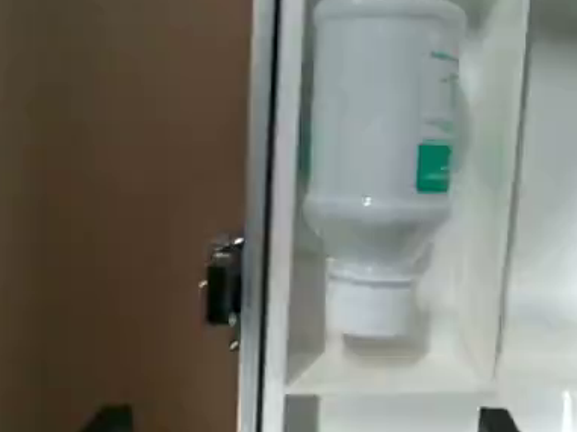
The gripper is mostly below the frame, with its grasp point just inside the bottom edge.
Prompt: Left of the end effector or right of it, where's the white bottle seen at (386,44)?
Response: Right, no doubt.

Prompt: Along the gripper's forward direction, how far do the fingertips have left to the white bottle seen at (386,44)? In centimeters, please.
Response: 1.8 cm or so.

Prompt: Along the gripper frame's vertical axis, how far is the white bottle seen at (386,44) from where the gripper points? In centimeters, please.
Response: It's 9.9 cm up in the gripper's frame.

